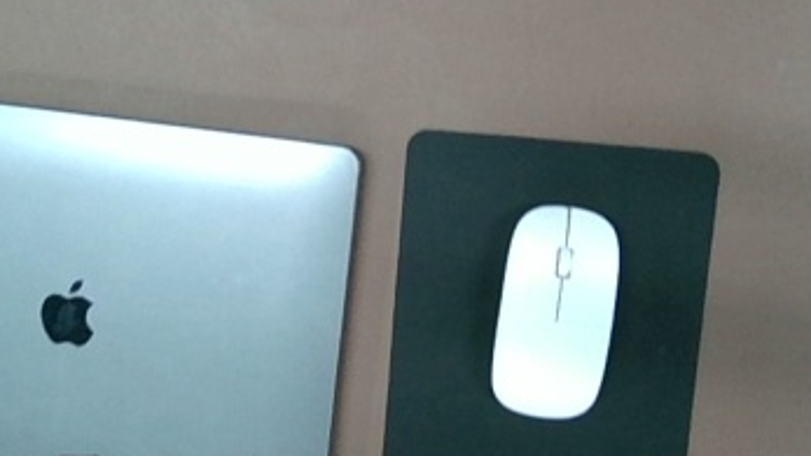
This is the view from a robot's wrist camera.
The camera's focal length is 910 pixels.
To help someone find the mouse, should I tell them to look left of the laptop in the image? no
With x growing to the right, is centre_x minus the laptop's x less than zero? no
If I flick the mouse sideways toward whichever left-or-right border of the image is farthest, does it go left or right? left
